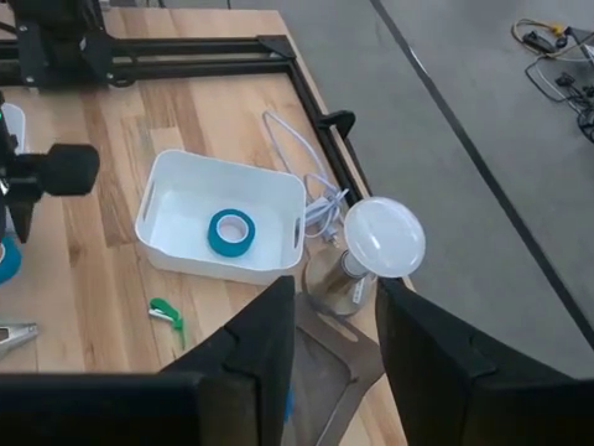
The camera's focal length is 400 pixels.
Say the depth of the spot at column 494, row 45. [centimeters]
293.0 centimeters.

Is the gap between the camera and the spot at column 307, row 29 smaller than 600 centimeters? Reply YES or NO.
YES.

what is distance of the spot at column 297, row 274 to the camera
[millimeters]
568 millimeters.

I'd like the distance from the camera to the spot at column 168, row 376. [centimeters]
3.6 centimeters.

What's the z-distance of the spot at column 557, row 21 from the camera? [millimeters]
3289 millimeters.

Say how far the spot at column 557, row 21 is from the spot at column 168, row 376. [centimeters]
425.6 centimeters.

